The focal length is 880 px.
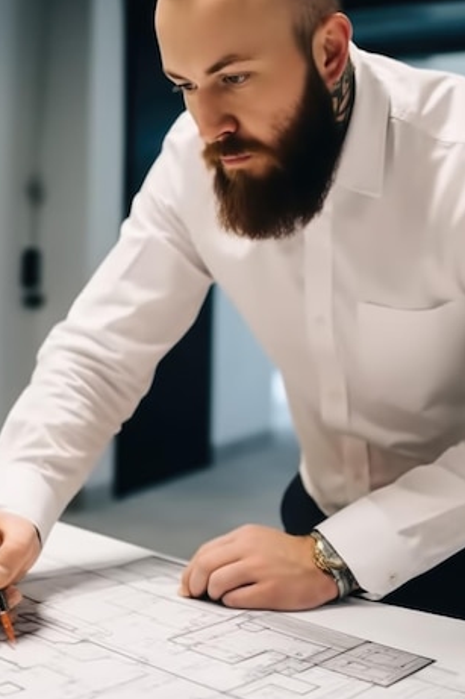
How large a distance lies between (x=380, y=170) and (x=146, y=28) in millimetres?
3372

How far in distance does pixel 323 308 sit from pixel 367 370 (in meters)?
0.10

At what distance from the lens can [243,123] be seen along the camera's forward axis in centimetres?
97

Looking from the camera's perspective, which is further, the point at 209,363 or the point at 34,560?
the point at 209,363

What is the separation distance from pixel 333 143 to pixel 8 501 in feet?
1.90

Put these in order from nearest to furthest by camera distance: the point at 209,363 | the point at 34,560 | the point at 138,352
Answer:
1. the point at 34,560
2. the point at 138,352
3. the point at 209,363

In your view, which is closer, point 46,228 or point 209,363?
point 46,228

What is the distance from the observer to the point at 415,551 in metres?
1.00

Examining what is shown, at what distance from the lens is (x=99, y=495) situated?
4115 mm

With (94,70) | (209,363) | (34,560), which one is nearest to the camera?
(34,560)

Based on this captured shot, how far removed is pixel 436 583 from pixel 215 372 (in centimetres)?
397

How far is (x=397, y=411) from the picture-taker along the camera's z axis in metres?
1.19

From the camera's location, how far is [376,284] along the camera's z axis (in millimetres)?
1123

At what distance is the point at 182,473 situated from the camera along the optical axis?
4.73 metres

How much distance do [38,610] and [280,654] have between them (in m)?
0.26

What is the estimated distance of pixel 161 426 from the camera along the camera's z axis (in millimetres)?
4481

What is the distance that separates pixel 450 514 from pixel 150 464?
11.5 ft

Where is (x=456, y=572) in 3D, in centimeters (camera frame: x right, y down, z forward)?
(30, 30, 120)

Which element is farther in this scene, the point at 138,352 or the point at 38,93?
the point at 38,93

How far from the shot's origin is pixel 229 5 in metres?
0.90

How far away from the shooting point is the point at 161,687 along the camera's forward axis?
2.33 feet

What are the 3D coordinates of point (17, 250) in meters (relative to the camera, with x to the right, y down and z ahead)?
(-0.95, -0.43, 3.87)

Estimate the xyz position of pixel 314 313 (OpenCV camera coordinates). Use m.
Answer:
(0.11, -0.05, 1.15)
